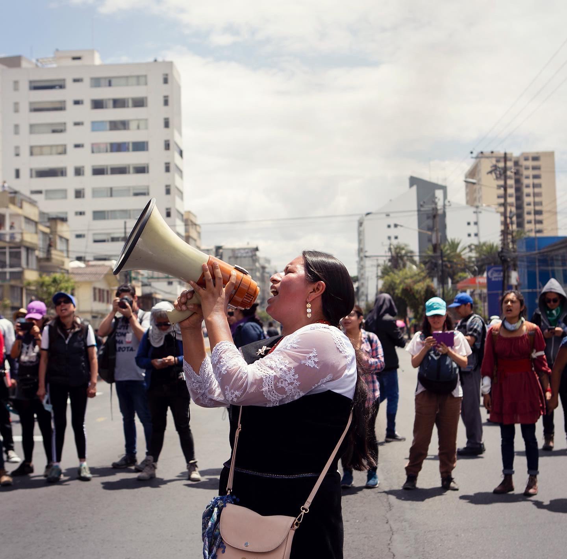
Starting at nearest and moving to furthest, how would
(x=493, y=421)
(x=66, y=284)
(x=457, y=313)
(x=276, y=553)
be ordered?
(x=276, y=553), (x=493, y=421), (x=457, y=313), (x=66, y=284)

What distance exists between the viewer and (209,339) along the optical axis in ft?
8.55

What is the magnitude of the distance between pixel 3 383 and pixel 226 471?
6.11m

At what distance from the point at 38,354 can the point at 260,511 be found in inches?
254

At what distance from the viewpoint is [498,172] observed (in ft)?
157

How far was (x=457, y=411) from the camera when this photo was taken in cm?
705

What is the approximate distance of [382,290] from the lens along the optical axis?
7644 cm

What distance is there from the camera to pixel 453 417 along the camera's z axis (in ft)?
23.0

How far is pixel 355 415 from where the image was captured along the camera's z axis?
2.73 meters

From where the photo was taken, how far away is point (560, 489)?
6.97 meters

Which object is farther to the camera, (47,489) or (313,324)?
(47,489)

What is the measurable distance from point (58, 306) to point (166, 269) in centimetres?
536

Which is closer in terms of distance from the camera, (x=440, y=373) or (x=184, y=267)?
(x=184, y=267)

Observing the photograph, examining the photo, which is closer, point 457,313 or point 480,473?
point 480,473

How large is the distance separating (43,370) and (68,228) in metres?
63.4

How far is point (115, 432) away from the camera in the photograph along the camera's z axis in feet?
37.3

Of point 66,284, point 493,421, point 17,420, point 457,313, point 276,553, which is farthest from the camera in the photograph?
point 66,284

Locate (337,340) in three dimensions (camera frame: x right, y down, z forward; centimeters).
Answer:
(20, 22, 259)

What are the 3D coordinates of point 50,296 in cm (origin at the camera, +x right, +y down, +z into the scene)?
(-1601, 118, 4912)

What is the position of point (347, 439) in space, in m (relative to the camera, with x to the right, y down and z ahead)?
(0.24, 0.60, 2.67)

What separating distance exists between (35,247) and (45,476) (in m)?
51.6

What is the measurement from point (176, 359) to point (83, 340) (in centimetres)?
472

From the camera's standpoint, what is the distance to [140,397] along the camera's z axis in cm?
845
